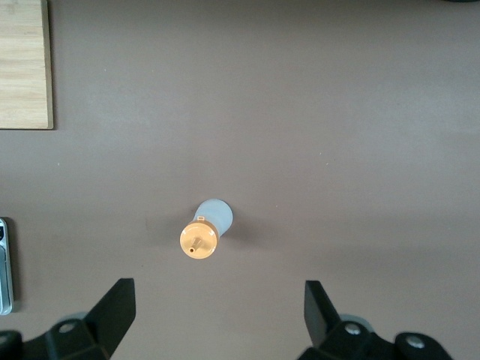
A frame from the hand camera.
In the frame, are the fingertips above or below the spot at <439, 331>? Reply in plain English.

The fingertips appear above the spot at <439, 331> in the frame.

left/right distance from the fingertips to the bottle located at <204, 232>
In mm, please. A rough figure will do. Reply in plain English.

The lateral move that lines the hand up with the bottle located at <204, 232> is 39 mm to the left.

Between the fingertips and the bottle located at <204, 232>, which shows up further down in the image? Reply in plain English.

In the image, the fingertips appear further down.

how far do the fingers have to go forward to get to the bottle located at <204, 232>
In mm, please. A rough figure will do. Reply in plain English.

The along-axis distance from the fingertips to the bottle located at <204, 232> works out to 239 mm.

